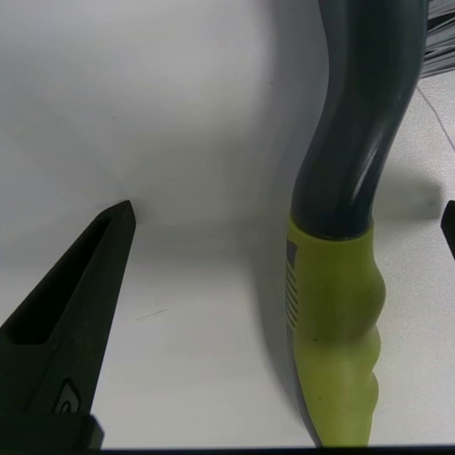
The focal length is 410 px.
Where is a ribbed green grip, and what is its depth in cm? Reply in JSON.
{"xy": [335, 335], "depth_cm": 11.5}
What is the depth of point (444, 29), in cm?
10.8
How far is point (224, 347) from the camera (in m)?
0.151
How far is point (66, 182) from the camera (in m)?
0.122
